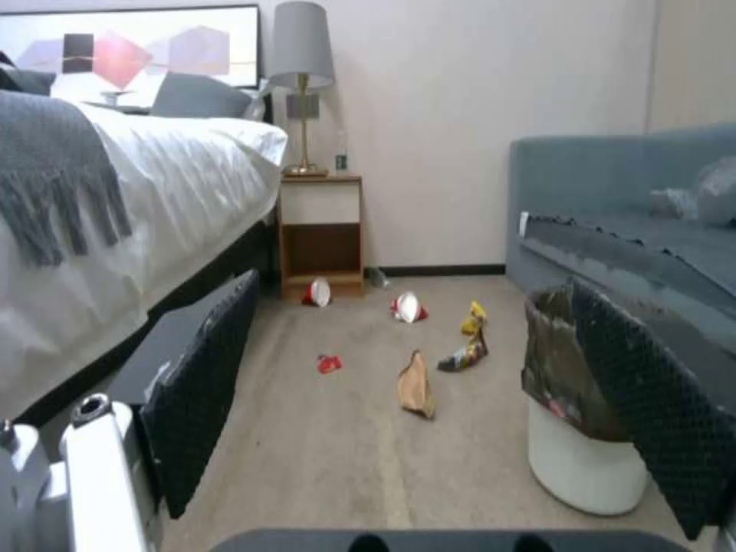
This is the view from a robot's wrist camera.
Can you measure the spot at pixel (715, 254) to the spot at pixel (455, 127)? [meters] Format: JSON
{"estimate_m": 1.22}
At what distance from the camera does the spot at pixel (455, 127) appear? [meters] Format: JSON
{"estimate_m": 1.90}
From where this photo was taken, how far away is the spot at pixel (77, 143)? [meters] Format: JSON
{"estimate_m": 0.53}
